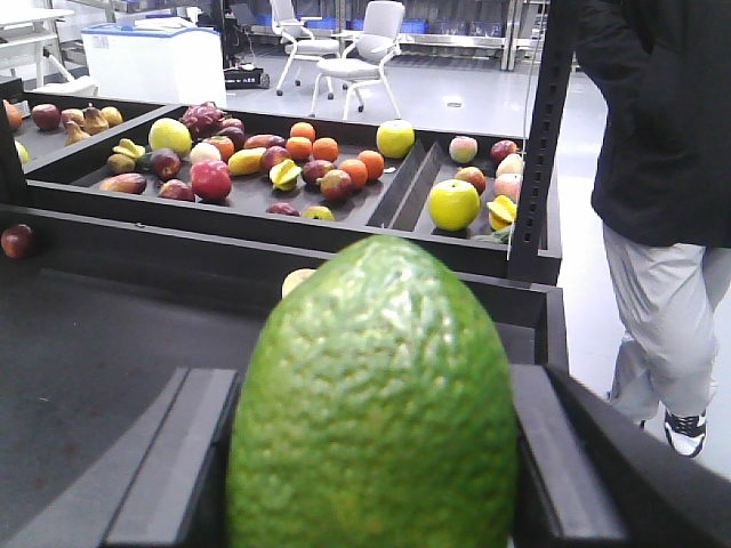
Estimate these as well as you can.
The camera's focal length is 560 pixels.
Input: If I'm looking through this camera, how far away is the spot at pixel 623,317?
Output: 123.5cm
Input: I'd like the distance from the camera to the large bumpy green fruit near 378,388.
Output: 8.9cm
Input: Tell me how far into the scene the spot at pixel 511,367 sits, measured from the camera.
Output: 10.7cm
Input: Length of the straight line joining the spot at pixel 201,47 and the large bumpy green fruit near 378,388?
Output: 357.9cm
Input: If I drew a straight line from the spot at pixel 230,402 to the spot at pixel 193,59, how long would it be?
Output: 347.9cm
Input: Where along the depth axis is the spot at pixel 279,328, counting from the camera?
Output: 10.2cm
Input: Which is more close to camera, the spot at pixel 420,468 or the spot at pixel 201,47?
Output: the spot at pixel 420,468
Input: Range to the spot at pixel 230,402?
Output: 9.9cm
